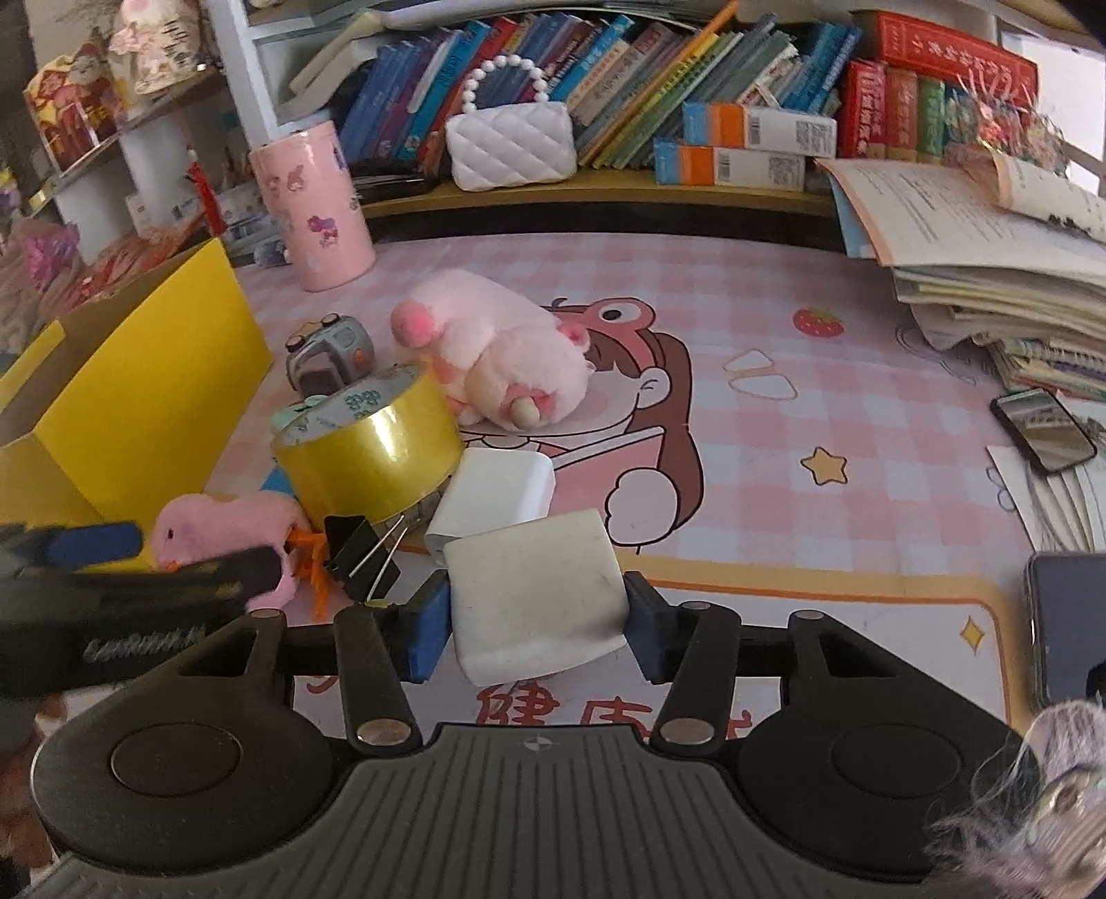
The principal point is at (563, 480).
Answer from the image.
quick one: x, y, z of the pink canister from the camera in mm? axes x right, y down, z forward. (-207, -249, 384)
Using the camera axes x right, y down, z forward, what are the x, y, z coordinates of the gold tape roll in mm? (-60, -6, 196)
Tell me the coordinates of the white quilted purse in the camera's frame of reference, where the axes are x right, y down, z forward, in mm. (-22, -305, 434)
